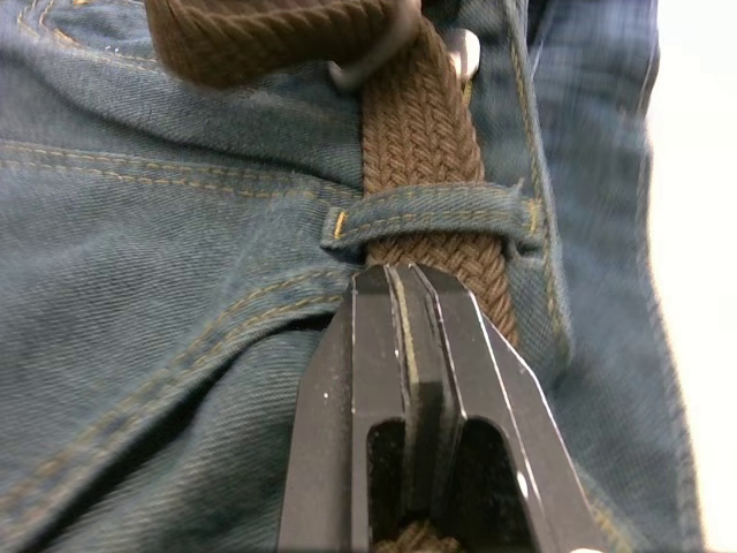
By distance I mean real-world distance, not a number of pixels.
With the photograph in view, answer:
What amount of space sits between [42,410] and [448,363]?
7.6 centimetres

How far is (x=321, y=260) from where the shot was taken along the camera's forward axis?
3.87 inches

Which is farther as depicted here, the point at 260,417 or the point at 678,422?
the point at 678,422

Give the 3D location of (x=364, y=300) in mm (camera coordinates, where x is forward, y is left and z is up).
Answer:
(71, 0, -4)

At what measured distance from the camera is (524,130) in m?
0.121

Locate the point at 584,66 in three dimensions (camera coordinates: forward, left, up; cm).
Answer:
(15.6, -7.6, 7.2)

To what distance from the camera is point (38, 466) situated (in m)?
0.076

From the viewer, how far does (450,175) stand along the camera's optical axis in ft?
0.337

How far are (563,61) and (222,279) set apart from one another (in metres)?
0.139

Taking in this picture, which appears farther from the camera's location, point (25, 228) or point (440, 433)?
point (25, 228)

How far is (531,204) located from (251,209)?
0.067m

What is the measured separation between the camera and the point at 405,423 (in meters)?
0.056

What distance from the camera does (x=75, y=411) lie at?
0.083 m

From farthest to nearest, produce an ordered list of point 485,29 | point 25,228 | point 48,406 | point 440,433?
point 485,29, point 25,228, point 48,406, point 440,433

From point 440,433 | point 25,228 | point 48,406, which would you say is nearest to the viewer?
point 440,433

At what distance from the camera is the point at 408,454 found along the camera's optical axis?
0.060m

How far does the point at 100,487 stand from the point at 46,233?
66 millimetres

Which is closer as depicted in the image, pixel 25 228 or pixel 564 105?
pixel 25 228

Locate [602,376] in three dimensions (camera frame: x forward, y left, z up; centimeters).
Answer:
(10.0, -5.3, -2.3)

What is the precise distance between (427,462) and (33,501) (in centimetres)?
6.3

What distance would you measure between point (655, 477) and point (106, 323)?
0.117 meters

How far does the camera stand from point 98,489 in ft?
0.237

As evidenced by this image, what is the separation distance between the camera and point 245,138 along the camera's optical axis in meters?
0.120
